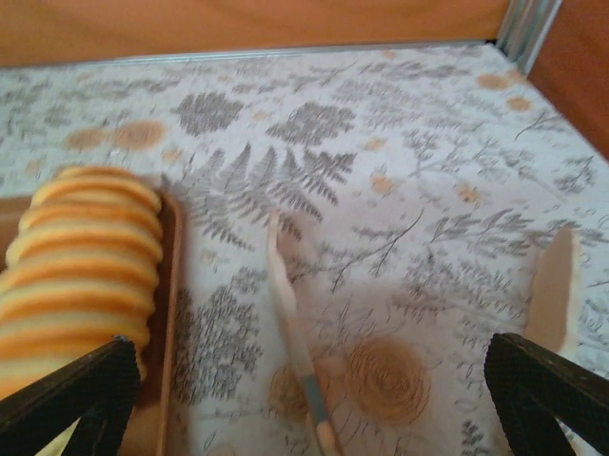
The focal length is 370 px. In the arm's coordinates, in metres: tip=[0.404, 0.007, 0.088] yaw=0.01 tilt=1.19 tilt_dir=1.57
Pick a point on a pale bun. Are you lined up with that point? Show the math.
Pale bun: pixel (117, 237)
Going straight down, the gripper lands at: (312, 417)
Error right in the image ≈ -0.091 m
Error up in the image ≈ 0.075 m
Image right, in the arm's axes = (cos(yaw), sin(yaw)) = (cos(0.01), sin(0.01)) = (1.000, 0.010)
Image up, in the arm's axes = (-sin(yaw), cos(yaw)) = (-0.010, 1.000)
Move = error right × image right + error up × image up = -0.091 × (1.000, 0.010) + 0.075 × (-0.010, 1.000) = (-0.092, 0.074) m
Target = tip + move = (0.404, 0.007) + (-0.092, 0.074) = (0.312, 0.081) m
Distance to move = √((-0.092)² + 0.074²) = 0.118 m
Lined up (within 0.02 m)? 0.118 ≥ 0.02, so no
